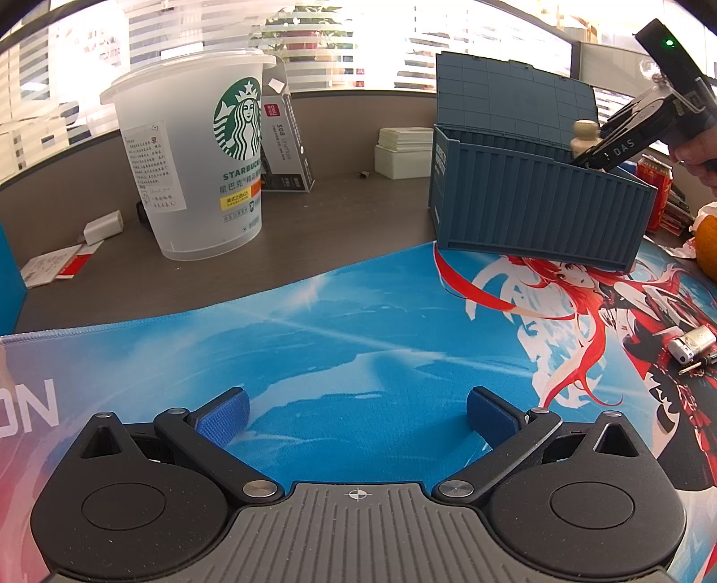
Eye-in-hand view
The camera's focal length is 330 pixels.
[request] If I'm looking through this camera, how far away is the surface at <352, 258>, in inches?
[reply] Around 11 inches.
[request] From where the camera stands, is the surface at <539, 288> or the surface at <382, 228> closer?
[reply] The nearer one is the surface at <539, 288>.
[request] In terms of distance to the camera, which is greater: the surface at <404, 95> or the surface at <625, 339>?
[reply] The surface at <404, 95> is farther.
[request] Say the depth of the surface at <616, 427>. Give it in inches.
[reply] The surface at <616, 427> sits about 3 inches away.
[request] What distance separates the surface at <539, 288> from the surface at <382, 228>, in inches?
[reply] 6 inches or so.
[request] Under 2.4 inches from the camera, the surface at <244, 398>? (yes/no)
[reply] No.
[request] Based on this photo, what's the distance between the surface at <404, 95> and the surface at <616, 427>, in inches?
[reply] Best guess: 20 inches.
